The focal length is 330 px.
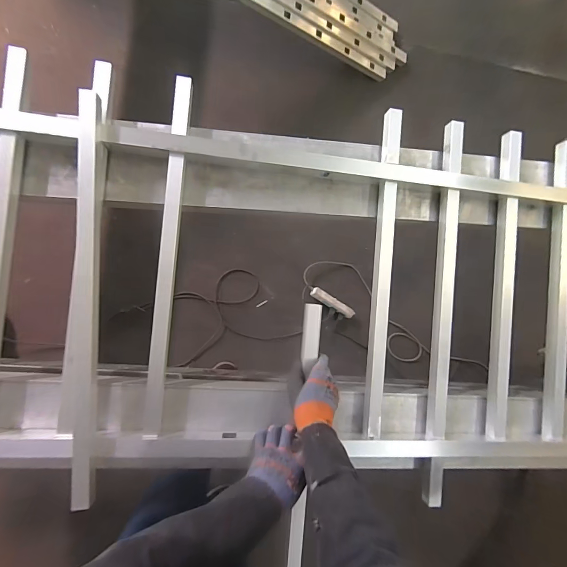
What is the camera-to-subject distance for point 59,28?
1.18 meters

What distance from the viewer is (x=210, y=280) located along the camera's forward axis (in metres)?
1.24

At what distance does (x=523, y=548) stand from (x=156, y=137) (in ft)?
6.61

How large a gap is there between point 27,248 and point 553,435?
1.51 metres

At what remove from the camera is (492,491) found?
1447 mm

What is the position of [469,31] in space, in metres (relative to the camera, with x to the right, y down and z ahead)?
(0.800, -1.082, 1.419)

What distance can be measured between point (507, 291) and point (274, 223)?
2.496 feet

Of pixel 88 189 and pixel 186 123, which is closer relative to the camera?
pixel 88 189

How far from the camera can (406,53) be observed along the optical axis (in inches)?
52.73

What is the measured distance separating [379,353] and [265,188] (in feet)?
1.26

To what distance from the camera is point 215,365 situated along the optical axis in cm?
121.2

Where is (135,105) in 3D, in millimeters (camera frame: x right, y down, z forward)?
(-563, -676, 1251)

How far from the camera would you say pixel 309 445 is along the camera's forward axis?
1.682 feet

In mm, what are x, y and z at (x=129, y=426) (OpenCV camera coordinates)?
(-277, 257, 594)

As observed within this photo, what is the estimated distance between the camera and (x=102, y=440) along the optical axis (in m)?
0.54

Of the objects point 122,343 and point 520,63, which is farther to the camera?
point 520,63

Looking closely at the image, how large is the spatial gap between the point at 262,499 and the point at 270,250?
0.87m

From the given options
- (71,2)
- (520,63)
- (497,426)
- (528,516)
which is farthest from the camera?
(520,63)

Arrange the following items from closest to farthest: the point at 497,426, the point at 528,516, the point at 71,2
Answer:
the point at 497,426
the point at 71,2
the point at 528,516

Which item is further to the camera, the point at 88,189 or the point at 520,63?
the point at 520,63

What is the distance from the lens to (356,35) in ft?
4.06

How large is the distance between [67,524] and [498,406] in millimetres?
1322

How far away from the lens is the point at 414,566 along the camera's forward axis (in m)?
1.51
